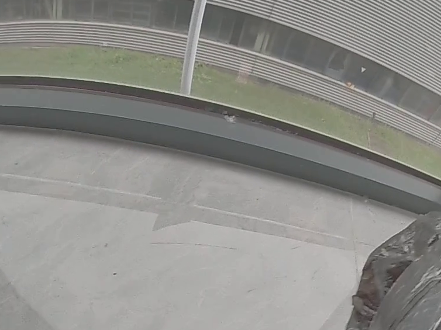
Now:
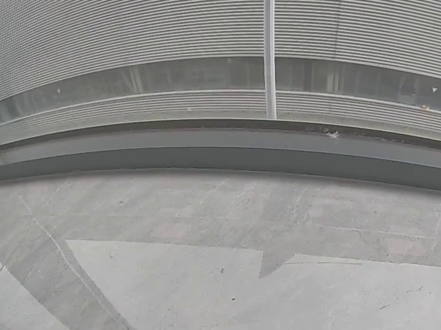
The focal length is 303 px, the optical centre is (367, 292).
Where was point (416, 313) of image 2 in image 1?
[279, 298]
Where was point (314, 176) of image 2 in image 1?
[206, 156]
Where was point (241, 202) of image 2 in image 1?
[132, 176]
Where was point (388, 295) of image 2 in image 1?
[256, 280]
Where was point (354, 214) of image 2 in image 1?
[237, 200]
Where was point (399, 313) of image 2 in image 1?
[263, 297]
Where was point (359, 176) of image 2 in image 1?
[249, 161]
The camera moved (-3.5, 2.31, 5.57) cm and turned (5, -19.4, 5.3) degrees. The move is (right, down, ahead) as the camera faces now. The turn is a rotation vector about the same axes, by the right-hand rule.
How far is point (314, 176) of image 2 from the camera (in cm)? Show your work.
In image 1: (206, 156)
Lens distortion: too large to triangulate
Depth ~ 47.0 cm
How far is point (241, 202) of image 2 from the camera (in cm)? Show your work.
In image 1: (132, 176)
Lens distortion: too large to triangulate
Depth ~ 41.5 cm
